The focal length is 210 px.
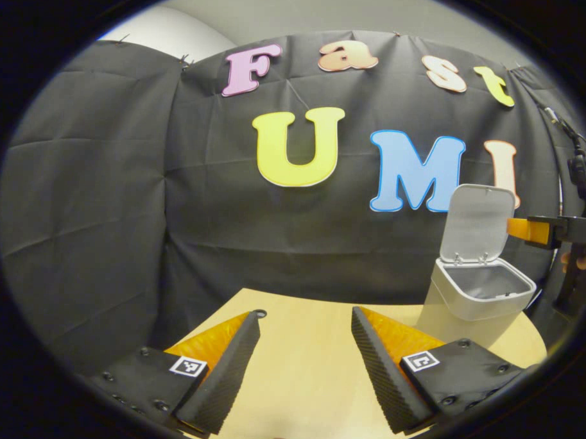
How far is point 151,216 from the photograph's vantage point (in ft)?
2.596

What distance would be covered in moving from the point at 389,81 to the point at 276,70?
50.3 cm

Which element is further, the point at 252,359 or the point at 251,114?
the point at 251,114

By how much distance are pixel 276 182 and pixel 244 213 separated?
0.619 ft

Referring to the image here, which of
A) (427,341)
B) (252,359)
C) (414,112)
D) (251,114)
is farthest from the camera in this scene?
(251,114)

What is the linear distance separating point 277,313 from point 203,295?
17.88 inches

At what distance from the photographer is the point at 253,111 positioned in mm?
750

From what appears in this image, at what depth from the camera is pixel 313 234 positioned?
727mm

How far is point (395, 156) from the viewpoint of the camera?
2.011 feet

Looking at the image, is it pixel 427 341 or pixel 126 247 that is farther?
pixel 126 247

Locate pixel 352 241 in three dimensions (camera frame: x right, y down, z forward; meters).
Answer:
(0.206, 0.086, 0.692)

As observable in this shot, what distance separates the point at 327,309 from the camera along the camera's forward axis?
2.143 feet

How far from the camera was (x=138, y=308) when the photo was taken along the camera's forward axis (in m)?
0.654

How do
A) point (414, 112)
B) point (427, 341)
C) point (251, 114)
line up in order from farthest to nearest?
1. point (251, 114)
2. point (414, 112)
3. point (427, 341)

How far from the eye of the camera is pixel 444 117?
0.522 metres

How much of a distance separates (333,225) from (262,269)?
34.2 centimetres

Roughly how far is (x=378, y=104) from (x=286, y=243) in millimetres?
703

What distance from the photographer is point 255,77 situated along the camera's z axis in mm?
741

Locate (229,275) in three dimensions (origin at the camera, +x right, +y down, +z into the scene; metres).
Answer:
(-0.277, 0.277, 0.832)

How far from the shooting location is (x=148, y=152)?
2.442 feet

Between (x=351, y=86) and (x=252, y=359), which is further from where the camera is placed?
(x=351, y=86)

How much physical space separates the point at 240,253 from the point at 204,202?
296 mm

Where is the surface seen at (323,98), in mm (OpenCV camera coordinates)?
(113, -538, 666)
